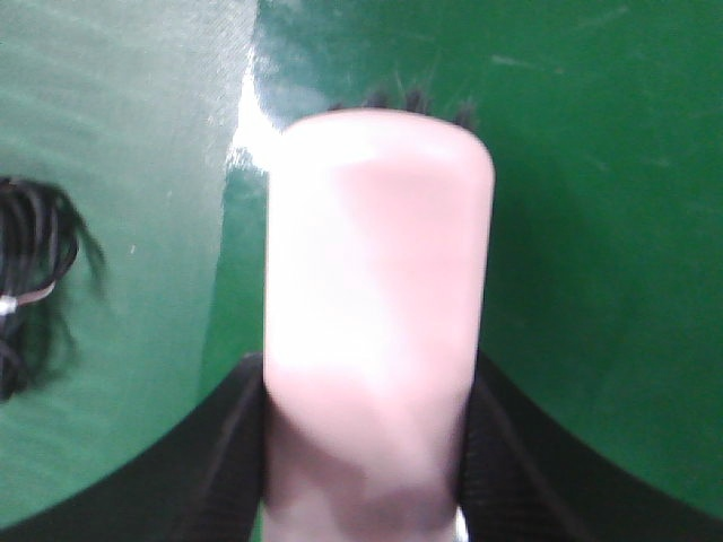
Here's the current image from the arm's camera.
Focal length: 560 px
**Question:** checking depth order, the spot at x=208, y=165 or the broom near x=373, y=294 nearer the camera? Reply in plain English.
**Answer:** Closer: the broom near x=373, y=294

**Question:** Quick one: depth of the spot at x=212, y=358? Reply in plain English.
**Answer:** Approximately 0.257 meters.

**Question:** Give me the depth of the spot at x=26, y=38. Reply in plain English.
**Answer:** Roughly 0.235 meters.

